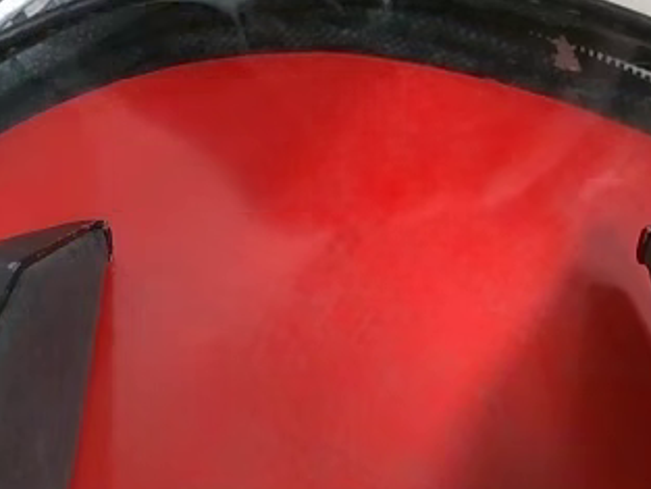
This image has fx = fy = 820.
Need depth of the point at (142, 48) from the camera. [m] Roughly is fine.

0.12

Work out how far the point at (550, 246) is from the point at (446, 48). [m] Roughly is fine.

0.04

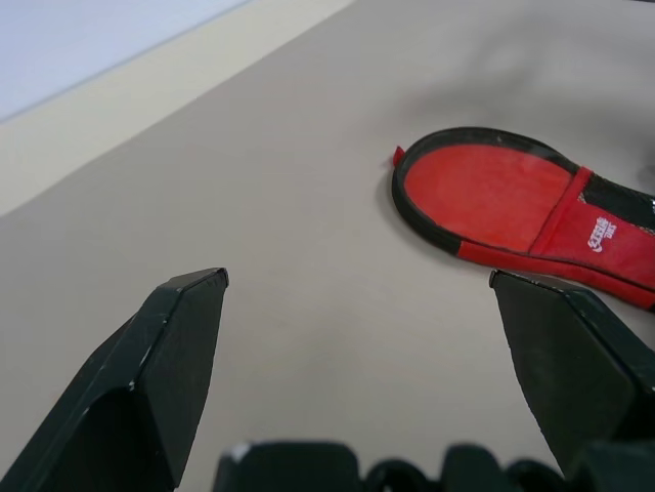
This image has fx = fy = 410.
Need depth of the point at (542, 396) from the camera. [m] Roughly is fine.

0.08

Work out how far the point at (165, 460) is from the point at (643, 360). [m] Roughly is fine.

0.08

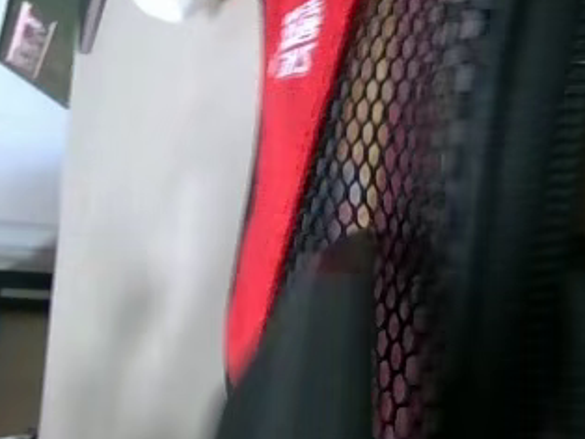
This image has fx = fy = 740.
Need depth of the point at (571, 56) from the camera. [m] Roughly is fine.

0.07

Work out how far the point at (366, 257) is from the point at (476, 157). [m] Roughly is fine.

0.02

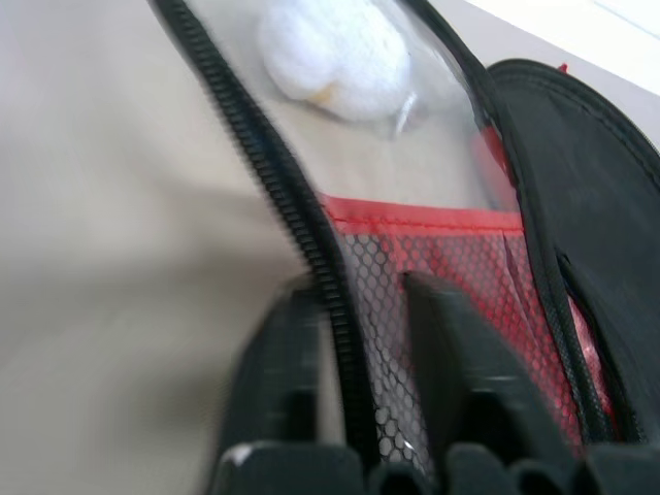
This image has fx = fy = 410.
Need depth of the point at (116, 325) from the camera. [m] Roughly is fine.

0.11

Work out how far the point at (312, 197) is from the point at (650, 394). [m] Roughly is fine.

0.16

